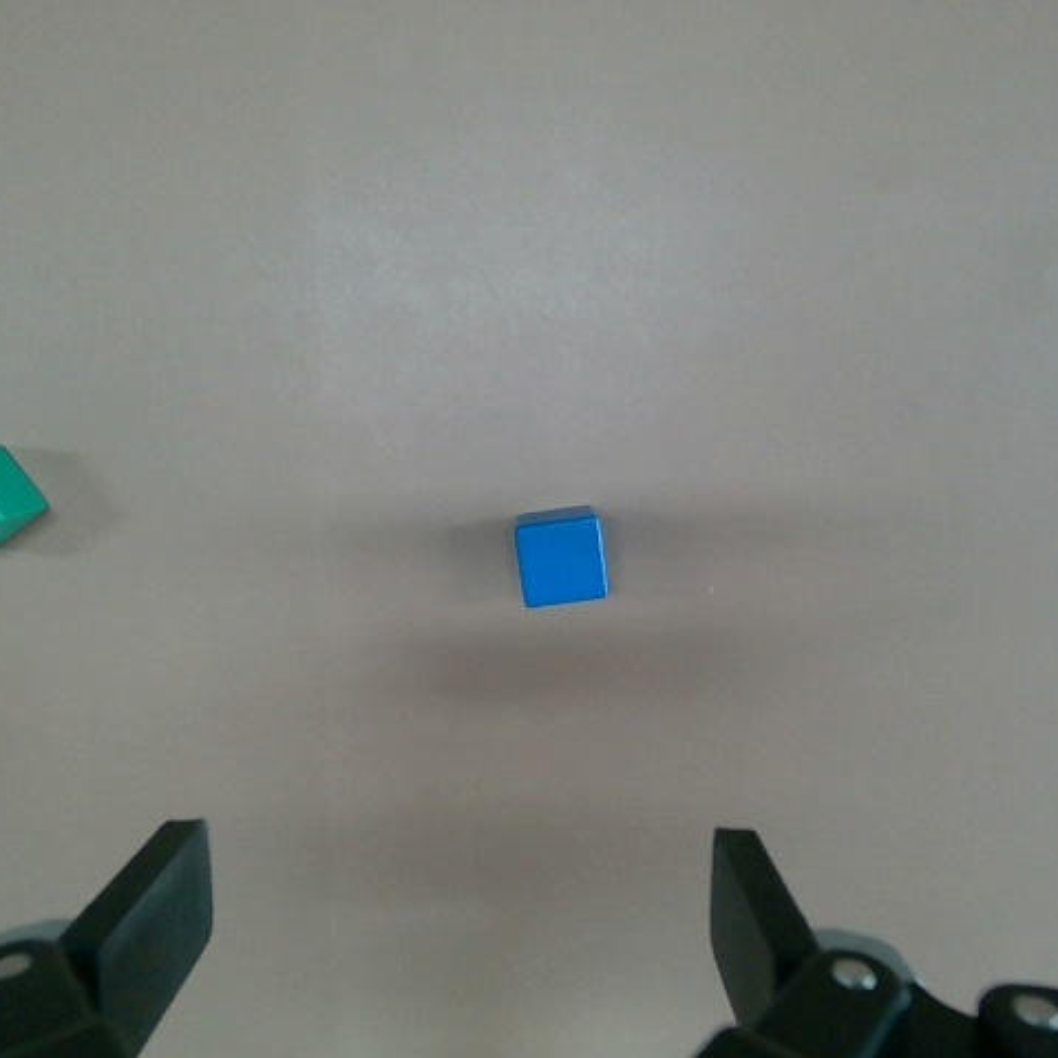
Looking at the blue cube at <559, 555>, how wide is it in mm? Answer in a sentence. I'd estimate 52 mm.
Quick one: depth of the blue cube at <559, 555> in mm? Tell me briefly. 503 mm, roughly.
